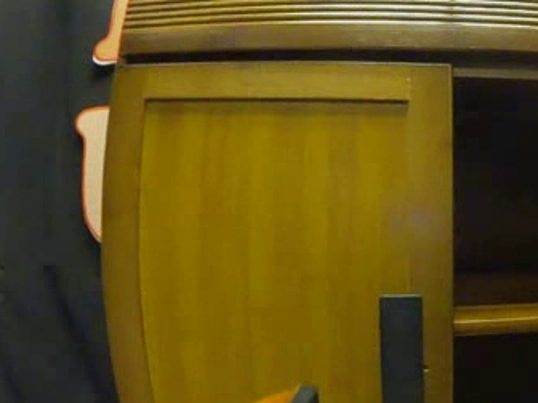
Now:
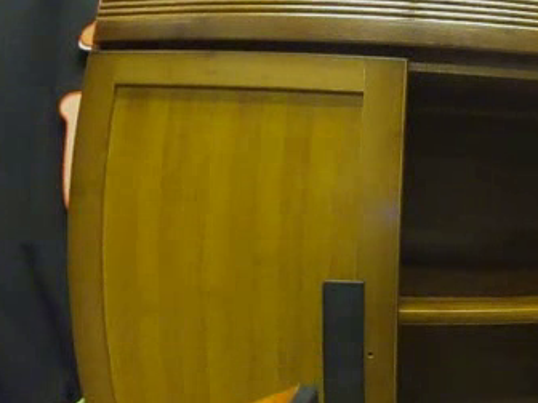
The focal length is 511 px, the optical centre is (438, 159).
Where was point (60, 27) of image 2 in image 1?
[71, 44]
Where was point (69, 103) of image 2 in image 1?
[89, 120]
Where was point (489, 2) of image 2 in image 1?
[527, 4]
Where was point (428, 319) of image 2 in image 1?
[480, 328]
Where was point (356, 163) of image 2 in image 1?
[404, 173]
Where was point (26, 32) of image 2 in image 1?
[36, 49]
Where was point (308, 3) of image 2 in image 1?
[343, 10]
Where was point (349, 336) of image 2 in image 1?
[407, 351]
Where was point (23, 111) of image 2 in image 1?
[38, 129]
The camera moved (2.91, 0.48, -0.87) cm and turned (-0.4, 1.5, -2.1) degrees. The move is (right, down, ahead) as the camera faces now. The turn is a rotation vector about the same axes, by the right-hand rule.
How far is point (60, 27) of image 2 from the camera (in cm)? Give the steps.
Match in image 1: (71, 44)
Lens distortion: too large to triangulate
Estimated depth ≈ 85.9 cm
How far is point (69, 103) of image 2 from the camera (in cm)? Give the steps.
Match in image 1: (89, 120)
Lens distortion: too large to triangulate
Estimated depth ≈ 84.3 cm
